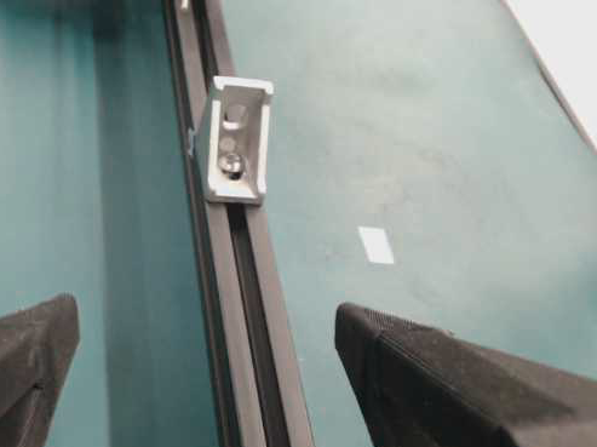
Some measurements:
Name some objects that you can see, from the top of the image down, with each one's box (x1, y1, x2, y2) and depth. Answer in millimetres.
silver metal corner bracket: [196, 76, 274, 205]; 251 mm
white paper piece: [358, 227, 395, 264]; 299 mm

